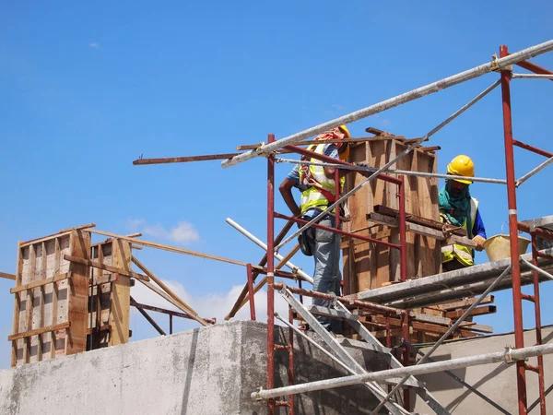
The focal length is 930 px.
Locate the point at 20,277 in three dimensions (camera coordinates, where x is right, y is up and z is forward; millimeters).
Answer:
(-3536, -962, 12797)

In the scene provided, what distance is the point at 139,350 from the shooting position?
9492 millimetres

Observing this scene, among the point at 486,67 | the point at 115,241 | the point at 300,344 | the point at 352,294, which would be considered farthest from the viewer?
the point at 115,241

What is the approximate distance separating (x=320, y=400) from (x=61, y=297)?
4.48m

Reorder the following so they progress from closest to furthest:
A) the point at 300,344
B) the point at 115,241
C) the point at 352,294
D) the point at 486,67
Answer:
the point at 486,67
the point at 300,344
the point at 352,294
the point at 115,241

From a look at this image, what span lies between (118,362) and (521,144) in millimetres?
4716

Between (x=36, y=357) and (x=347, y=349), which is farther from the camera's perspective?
(x=36, y=357)

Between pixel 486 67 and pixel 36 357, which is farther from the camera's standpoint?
pixel 36 357

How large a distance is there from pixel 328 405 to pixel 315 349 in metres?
0.56

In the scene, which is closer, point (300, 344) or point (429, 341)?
point (300, 344)

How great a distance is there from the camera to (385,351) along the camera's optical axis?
9695mm

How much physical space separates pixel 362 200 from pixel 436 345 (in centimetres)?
396

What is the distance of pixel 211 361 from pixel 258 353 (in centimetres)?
45

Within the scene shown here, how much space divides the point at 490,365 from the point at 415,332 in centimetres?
183

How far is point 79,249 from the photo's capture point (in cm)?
1223

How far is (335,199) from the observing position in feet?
33.1

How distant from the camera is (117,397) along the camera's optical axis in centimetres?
960

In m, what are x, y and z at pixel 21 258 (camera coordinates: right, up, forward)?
(-3.55, -0.71, 12.90)

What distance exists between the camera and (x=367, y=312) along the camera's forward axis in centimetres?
1043

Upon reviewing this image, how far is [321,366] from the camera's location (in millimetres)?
9234

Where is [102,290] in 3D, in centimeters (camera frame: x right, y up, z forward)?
(-239, -115, 1271)

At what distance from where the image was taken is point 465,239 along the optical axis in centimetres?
1211

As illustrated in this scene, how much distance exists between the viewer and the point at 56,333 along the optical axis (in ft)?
39.4
